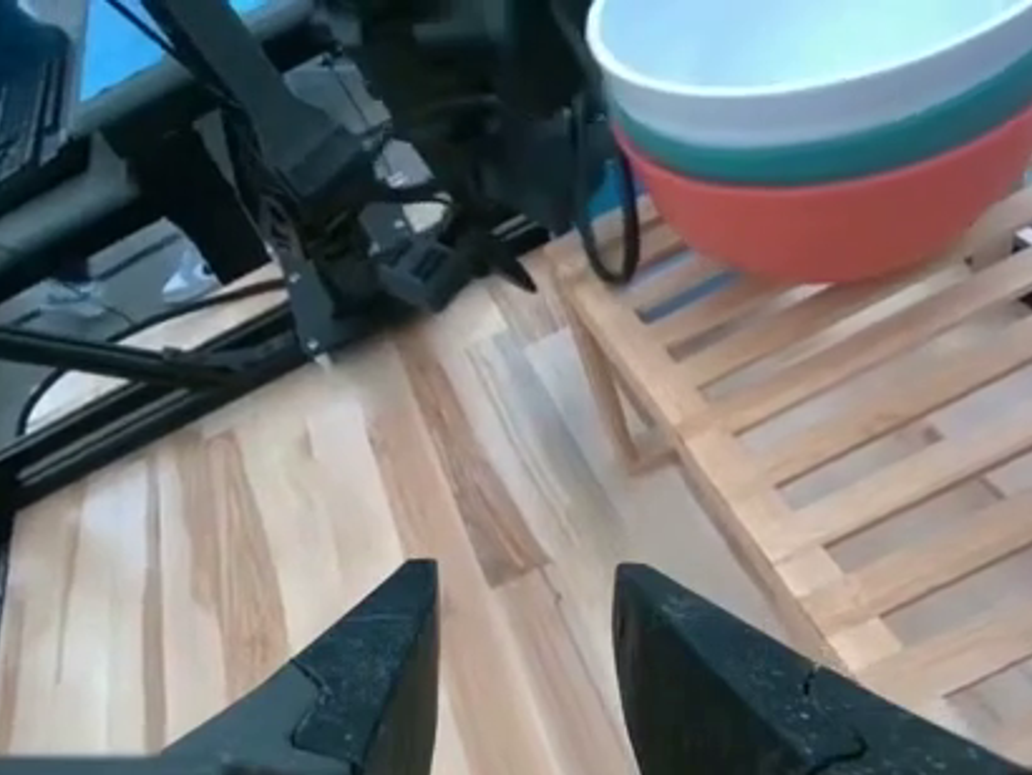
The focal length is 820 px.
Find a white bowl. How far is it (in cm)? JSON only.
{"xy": [703, 64], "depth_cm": 32.4}
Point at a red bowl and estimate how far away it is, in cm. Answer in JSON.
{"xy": [836, 230], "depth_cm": 26.8}
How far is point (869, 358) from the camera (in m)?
0.286
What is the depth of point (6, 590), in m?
0.644
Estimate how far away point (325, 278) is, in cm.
65.5
